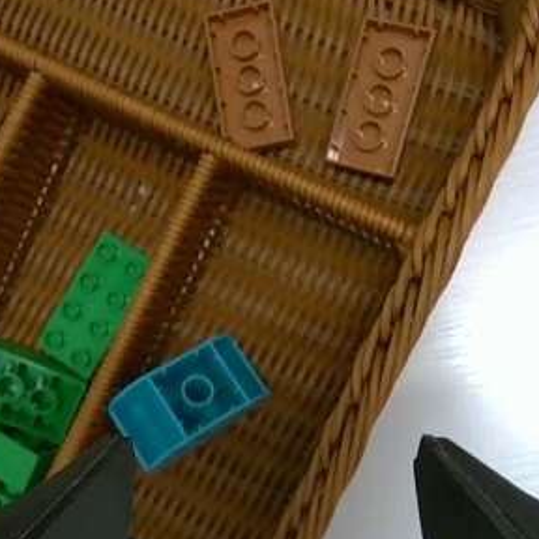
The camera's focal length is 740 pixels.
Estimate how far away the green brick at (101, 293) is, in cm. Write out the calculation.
Real span ≈ 6.3 cm
Edges: (63, 362), (130, 245)
Span in pixels = √((130 − 63)² + (362 − 245)²) = 135 px
Depth = focal length × real span ÷ span in pixels = 740 × 6.3 ÷ 135 = 34.5 cm
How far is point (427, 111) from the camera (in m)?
0.32
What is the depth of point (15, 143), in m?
0.31
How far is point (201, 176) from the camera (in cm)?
28.9
